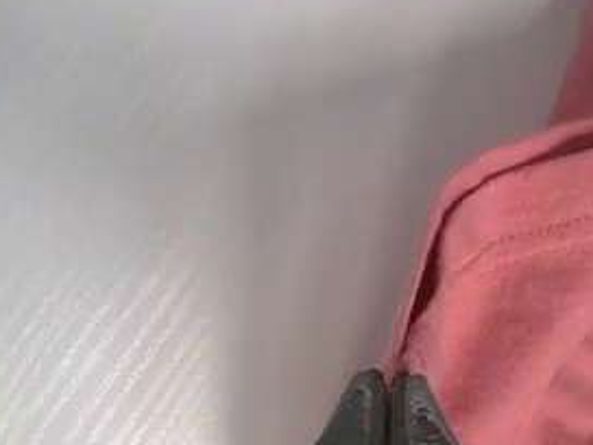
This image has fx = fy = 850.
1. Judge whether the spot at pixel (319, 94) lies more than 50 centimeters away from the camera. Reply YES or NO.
NO
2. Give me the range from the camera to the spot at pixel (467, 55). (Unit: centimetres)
22.3
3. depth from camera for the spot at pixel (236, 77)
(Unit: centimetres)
21.1
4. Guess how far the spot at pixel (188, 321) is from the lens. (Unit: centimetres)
21.4
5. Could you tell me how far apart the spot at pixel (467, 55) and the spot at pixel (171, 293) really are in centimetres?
9.9
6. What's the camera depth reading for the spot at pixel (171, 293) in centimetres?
21.3
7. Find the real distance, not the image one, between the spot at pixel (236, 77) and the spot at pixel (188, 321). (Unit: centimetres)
6.2
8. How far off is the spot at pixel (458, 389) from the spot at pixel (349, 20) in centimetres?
9.9
